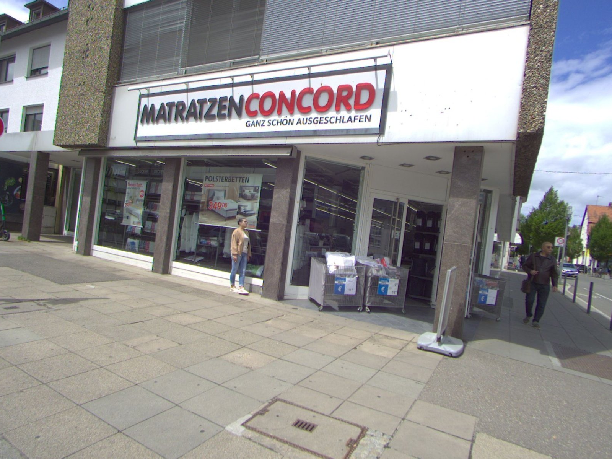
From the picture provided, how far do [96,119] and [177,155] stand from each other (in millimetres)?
2893

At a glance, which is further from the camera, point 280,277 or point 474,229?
point 280,277

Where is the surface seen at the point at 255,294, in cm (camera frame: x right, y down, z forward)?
(-104, 129, 771)

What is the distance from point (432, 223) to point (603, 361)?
13.9ft

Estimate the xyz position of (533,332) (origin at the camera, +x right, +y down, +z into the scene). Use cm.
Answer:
(435, 191, 748)

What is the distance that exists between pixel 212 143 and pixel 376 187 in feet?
11.6

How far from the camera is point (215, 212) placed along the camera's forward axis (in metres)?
8.58

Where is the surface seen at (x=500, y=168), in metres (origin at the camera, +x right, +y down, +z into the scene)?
(3.49, -1.05, 7.06)

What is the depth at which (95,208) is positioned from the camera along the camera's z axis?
10.4 metres

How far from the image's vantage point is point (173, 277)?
28.5 ft

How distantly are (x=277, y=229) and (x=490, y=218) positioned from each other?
5.01 metres

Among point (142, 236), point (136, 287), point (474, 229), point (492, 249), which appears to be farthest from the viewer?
point (142, 236)

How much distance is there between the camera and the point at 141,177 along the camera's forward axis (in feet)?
36.1

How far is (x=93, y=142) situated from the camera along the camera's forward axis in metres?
9.46

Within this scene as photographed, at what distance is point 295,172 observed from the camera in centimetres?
742

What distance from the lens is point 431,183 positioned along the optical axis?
842 cm

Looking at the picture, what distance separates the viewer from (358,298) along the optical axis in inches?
283

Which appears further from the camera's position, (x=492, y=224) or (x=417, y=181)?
(x=492, y=224)

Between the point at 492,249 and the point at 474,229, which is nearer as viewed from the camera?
the point at 474,229

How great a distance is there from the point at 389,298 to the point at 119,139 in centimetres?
752

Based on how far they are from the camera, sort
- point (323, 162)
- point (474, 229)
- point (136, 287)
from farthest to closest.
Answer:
point (323, 162)
point (136, 287)
point (474, 229)

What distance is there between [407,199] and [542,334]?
357cm

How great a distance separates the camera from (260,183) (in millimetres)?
8071
